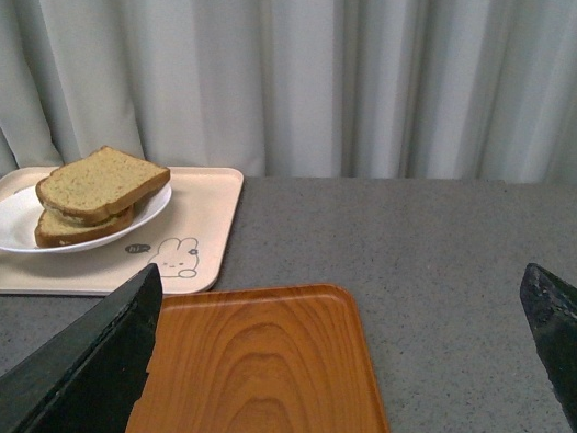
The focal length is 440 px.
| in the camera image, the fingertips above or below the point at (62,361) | Above. |
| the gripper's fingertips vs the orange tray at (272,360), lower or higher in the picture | Higher. |
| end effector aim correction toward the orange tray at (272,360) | Left: 3.1 cm; down: 28.2 cm. |
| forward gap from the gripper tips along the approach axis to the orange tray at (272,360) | 18.9 cm. |
